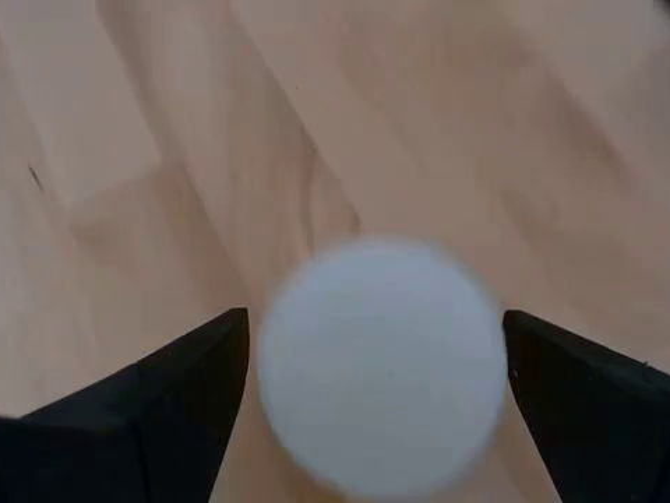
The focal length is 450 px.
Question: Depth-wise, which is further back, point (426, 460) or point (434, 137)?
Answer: point (434, 137)

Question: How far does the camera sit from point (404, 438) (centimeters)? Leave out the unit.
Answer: 7.4

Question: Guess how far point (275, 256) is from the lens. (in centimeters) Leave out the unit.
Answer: 16.2

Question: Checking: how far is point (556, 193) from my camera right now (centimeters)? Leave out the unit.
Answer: 16.3

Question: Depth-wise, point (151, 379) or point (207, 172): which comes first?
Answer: point (151, 379)

